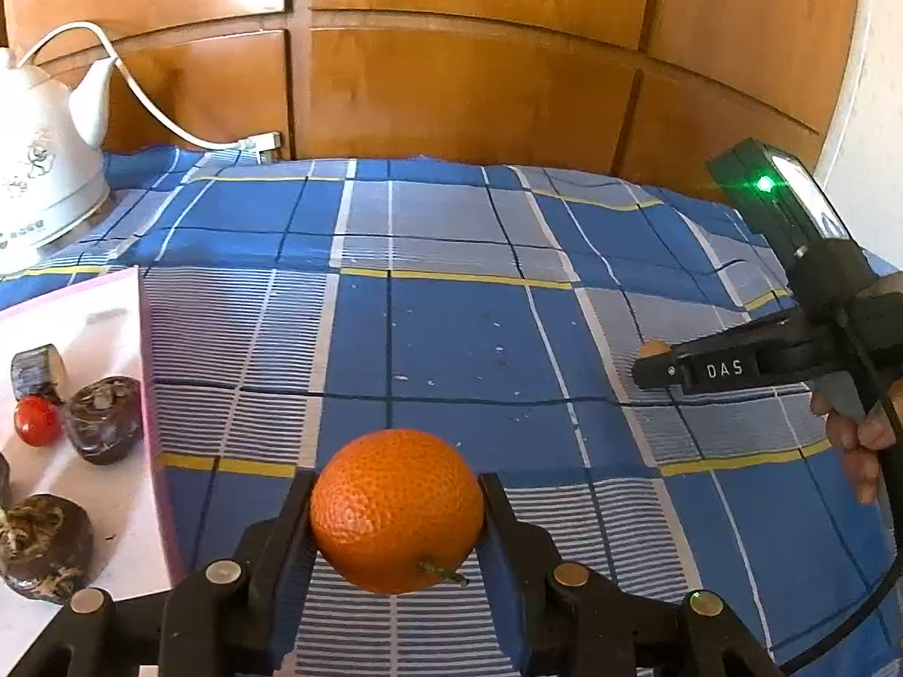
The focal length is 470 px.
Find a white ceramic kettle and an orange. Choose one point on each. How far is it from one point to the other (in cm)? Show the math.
White ceramic kettle: at (26, 161), depth ≈ 26.3 cm
Orange: at (396, 502), depth ≈ 8.9 cm
Offset across the image ≈ 35.5 cm
Depth offset = 26.3 - 8.9 = 17.4 cm
Distance = √(offset across the image² + depth offset²) = √(35.5² + 17.4²) = 39.5 cm
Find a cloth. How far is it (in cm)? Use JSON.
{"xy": [324, 301], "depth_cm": 28.8}
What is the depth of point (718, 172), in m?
0.148
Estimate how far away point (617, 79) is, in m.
0.418
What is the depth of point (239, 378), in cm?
23.6
